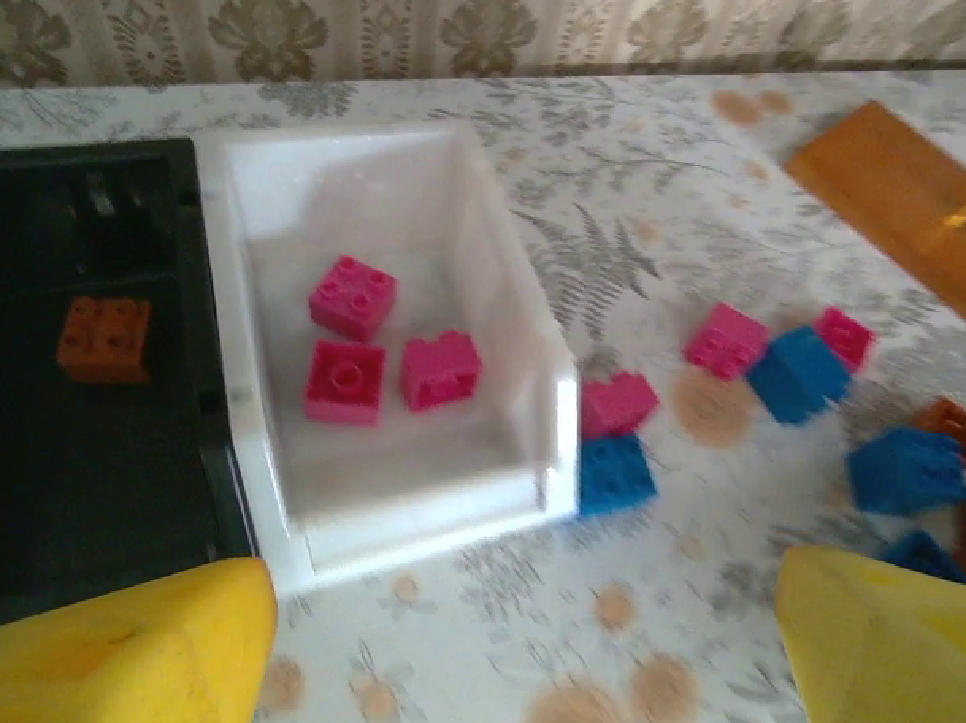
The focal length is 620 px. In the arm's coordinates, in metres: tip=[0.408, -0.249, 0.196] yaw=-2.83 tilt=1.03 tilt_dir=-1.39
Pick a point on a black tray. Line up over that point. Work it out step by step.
Black tray: at (95, 454)
Going straight down, the gripper lands at: (428, 685)
Error right in the image ≈ -0.144 m
Error up in the image ≈ 0.083 m
Image right, in the arm's axes = (cos(yaw), sin(yaw)) = (cos(-2.83), sin(-2.83)) = (-0.952, -0.307)
Image up, in the arm's axes = (-sin(yaw), cos(yaw)) = (0.307, -0.952)
Move = error right × image right + error up × image up = -0.144 × (-0.952, -0.307) + 0.083 × (0.307, -0.952) = (0.163, -0.035) m
Target = tip + move = (0.408, -0.249) + (0.163, -0.035) = (0.571, -0.284) m
Length of the move = √(0.163² + (-0.035)²) = 0.167 m
Lined up already (within 0.02 m)? 0.167 ≥ 0.02, so no
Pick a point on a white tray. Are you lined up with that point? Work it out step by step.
White tray: at (397, 524)
Going straight down, the gripper lands at: (428, 685)
Error right in the image ≈ -0.018 m
Error up in the image ≈ 0.050 m
Image right, in the arm's axes = (cos(yaw), sin(yaw)) = (cos(-2.83), sin(-2.83)) = (-0.952, -0.307)
Image up, in the arm's axes = (-sin(yaw), cos(yaw)) = (0.307, -0.952)
Move = error right × image right + error up × image up = -0.018 × (-0.952, -0.307) + 0.050 × (0.307, -0.952) = (0.032, -0.042) m
Target = tip + move = (0.408, -0.249) + (0.032, -0.042) = (0.440, -0.291) m
Length of the move = √(0.032² + (-0.042)²) = 0.053 m
Lined up (within 0.02 m)? 0.053 ≥ 0.02, so no
